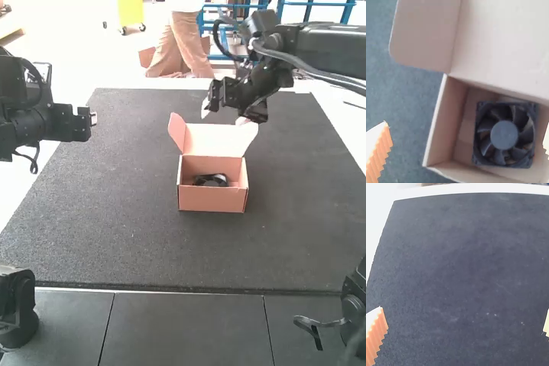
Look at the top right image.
the surface at (387, 121) distance from viewpoint: 42 cm.
the surface at (416, 41) distance from viewpoint: 22 cm.
the cardboard box seen at (448, 125) distance from viewpoint: 31 cm.
the cooling fan seen at (504, 133) distance from viewpoint: 28 cm.
the surface at (425, 113) distance from viewpoint: 38 cm.
the surface at (477, 114) distance from viewpoint: 31 cm.
